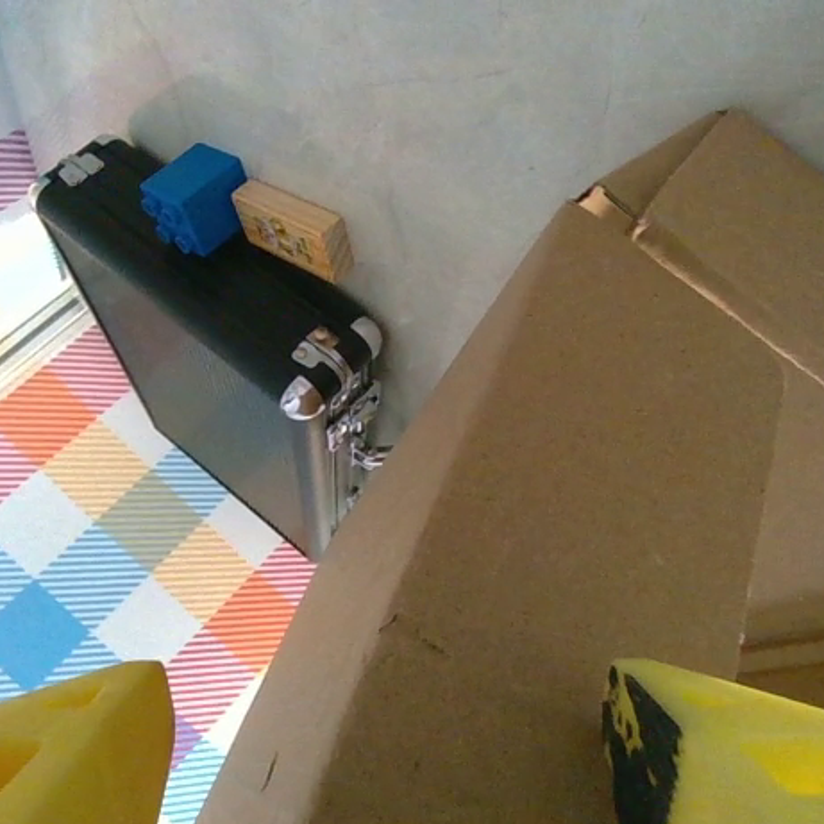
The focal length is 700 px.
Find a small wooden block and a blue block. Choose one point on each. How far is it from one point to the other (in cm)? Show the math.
Small wooden block: pixel (290, 226), depth ≈ 31.3 cm
Blue block: pixel (190, 199), depth ≈ 31.9 cm
Difference across the image ≈ 4.9 cm
Depth difference = 31.9 - 31.3 = 0.6 cm
Distance = √(difference across the image² + depth difference²) = √(4.9² + 0.6²) = 4.9 cm
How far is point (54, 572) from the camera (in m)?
0.79
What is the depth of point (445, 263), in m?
0.28
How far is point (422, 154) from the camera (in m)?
0.24
